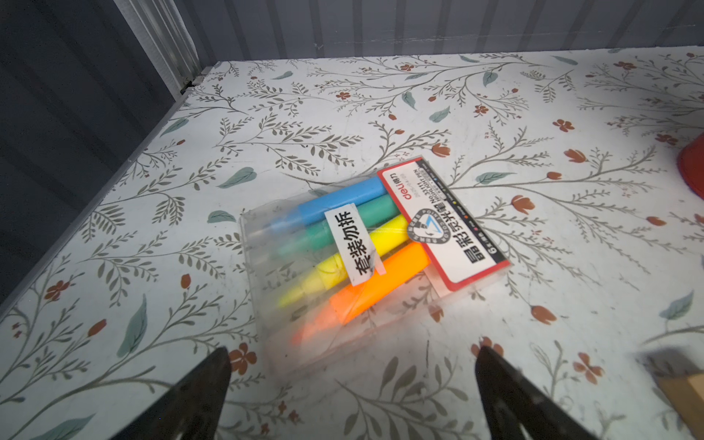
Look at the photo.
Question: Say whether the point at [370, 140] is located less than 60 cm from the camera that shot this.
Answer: Yes

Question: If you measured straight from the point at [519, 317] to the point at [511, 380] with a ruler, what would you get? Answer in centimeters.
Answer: I'd say 7 cm.

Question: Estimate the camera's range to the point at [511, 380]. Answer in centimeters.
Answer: Looks like 8 cm.

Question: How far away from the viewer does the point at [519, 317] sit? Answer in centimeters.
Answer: Roughly 14 cm from the viewpoint.

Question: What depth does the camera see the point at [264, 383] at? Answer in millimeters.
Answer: Maybe 125 mm.

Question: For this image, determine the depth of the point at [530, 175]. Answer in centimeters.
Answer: That's 19 cm.

